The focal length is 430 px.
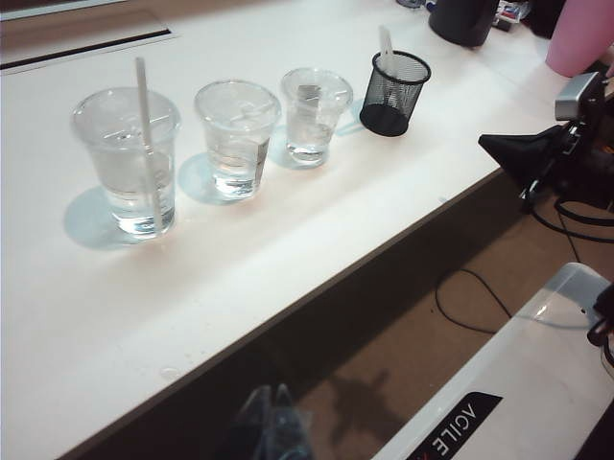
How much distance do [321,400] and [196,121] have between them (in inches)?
30.47

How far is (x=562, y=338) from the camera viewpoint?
0.52 meters

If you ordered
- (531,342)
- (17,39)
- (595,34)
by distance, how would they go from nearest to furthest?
(531,342)
(17,39)
(595,34)

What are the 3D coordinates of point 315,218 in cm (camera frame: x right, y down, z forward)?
(0.0, -1.6, 57.1)

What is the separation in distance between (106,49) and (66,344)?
531 mm

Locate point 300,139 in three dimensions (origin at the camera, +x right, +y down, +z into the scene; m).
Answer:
(-0.020, -0.126, 0.598)

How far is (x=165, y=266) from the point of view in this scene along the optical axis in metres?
0.49

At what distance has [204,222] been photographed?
1.763ft

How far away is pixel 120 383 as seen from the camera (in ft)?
1.32

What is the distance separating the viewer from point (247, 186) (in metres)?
0.56

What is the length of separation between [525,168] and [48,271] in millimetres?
539

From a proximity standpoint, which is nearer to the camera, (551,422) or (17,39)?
(551,422)

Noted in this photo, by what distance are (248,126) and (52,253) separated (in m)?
0.26

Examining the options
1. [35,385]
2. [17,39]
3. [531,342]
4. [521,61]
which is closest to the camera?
[35,385]

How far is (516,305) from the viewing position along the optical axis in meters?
1.41

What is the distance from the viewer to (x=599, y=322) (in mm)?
528

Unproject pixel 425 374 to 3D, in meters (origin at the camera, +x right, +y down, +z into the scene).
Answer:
(0.304, 0.395, 1.203)

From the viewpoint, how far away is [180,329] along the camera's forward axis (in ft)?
1.46

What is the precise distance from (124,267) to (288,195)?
223 mm

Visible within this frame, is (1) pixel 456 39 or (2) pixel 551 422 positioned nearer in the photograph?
(2) pixel 551 422

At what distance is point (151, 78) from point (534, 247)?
1419mm

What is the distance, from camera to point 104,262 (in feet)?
1.57

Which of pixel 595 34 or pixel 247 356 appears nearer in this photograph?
pixel 595 34
